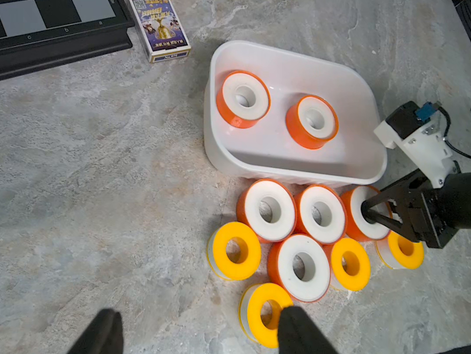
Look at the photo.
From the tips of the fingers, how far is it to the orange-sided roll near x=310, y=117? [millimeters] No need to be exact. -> around 388 mm
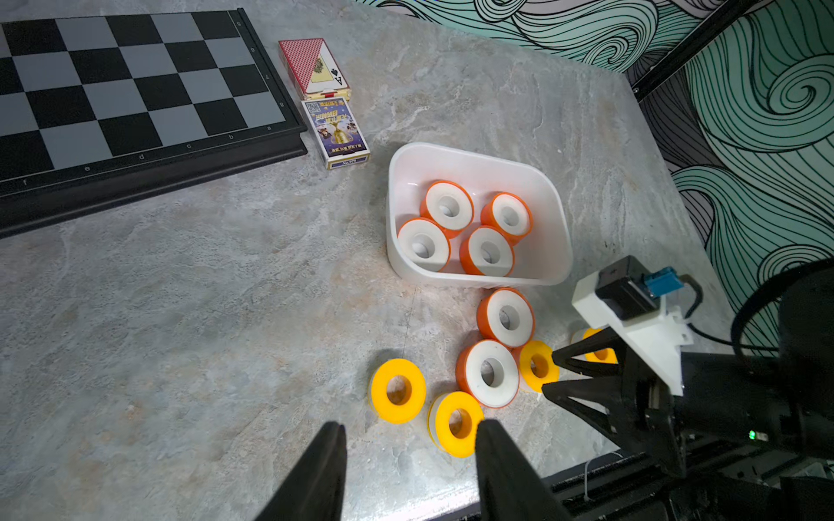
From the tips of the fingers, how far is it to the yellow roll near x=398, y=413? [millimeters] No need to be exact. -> around 224 mm
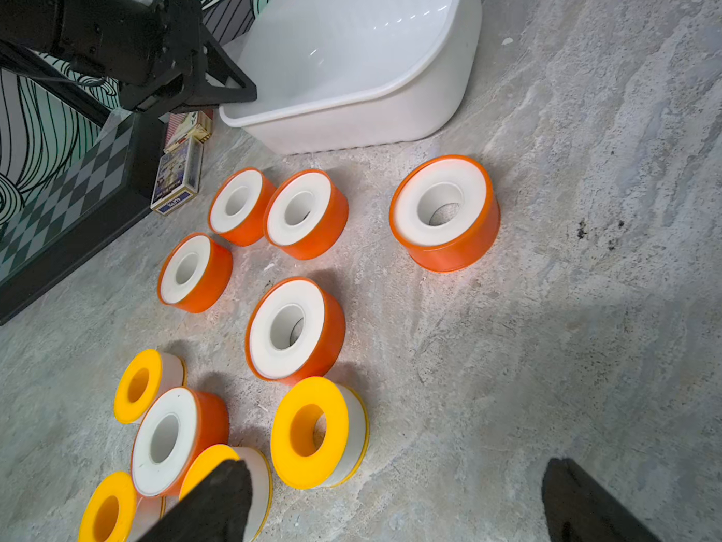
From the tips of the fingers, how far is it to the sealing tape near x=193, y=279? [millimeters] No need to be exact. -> around 280 mm
